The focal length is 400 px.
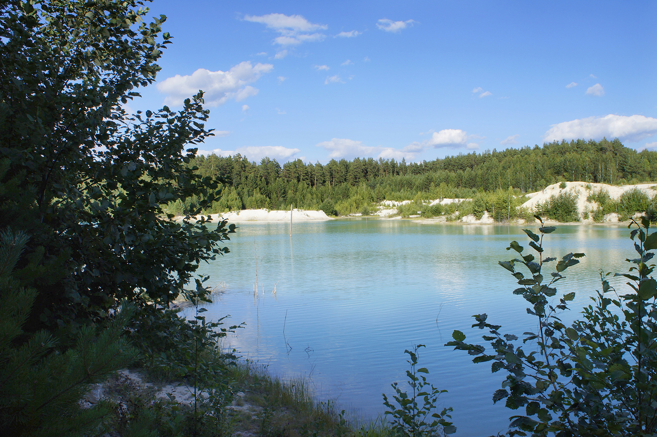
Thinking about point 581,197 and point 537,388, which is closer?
point 537,388

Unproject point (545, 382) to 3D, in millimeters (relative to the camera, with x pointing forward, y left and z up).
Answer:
(2199, -1191, -901)

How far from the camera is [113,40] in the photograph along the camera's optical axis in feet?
11.5

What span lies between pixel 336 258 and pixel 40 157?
25.8 meters

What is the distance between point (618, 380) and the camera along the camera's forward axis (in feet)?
7.07

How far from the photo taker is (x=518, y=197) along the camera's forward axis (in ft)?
255

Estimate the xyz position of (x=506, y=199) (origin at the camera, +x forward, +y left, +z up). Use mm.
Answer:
(73438, -32572, 3494)

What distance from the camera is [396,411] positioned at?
440cm

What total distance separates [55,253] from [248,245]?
34.3m

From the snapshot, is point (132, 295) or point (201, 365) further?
point (201, 365)

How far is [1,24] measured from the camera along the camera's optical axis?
2.98m

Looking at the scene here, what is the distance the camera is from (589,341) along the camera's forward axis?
2.18 metres

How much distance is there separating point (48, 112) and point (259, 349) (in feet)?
29.0

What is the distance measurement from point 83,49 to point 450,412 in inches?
300

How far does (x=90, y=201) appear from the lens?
313cm

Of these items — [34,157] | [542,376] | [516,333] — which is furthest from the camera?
[516,333]

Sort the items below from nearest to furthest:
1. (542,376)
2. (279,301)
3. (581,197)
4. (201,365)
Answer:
(201,365)
(542,376)
(279,301)
(581,197)

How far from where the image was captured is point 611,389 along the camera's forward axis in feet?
7.21

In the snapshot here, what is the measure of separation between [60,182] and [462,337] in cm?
282

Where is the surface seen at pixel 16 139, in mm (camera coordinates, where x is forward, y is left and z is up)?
(2764, 2150, 544)

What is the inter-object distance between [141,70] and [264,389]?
569cm

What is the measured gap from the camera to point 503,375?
28.4 ft
